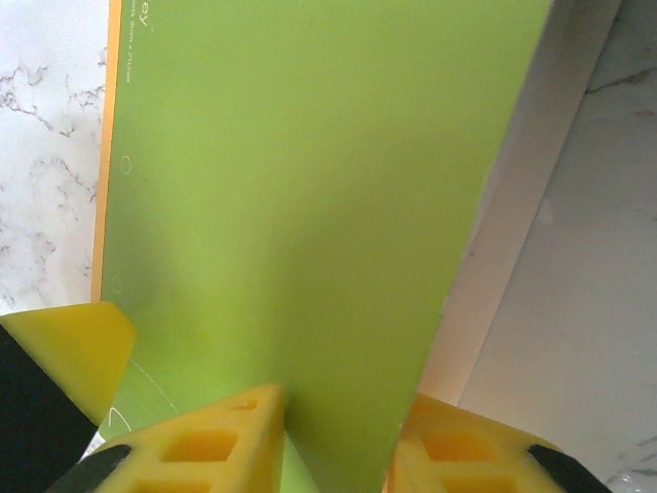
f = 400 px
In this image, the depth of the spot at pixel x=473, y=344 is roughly 92mm.
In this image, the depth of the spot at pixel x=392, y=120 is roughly 66mm.
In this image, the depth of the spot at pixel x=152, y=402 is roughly 153mm.
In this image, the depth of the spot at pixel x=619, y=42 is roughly 70mm.
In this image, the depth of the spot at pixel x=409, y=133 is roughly 64mm.
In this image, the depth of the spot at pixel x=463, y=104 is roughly 57mm.
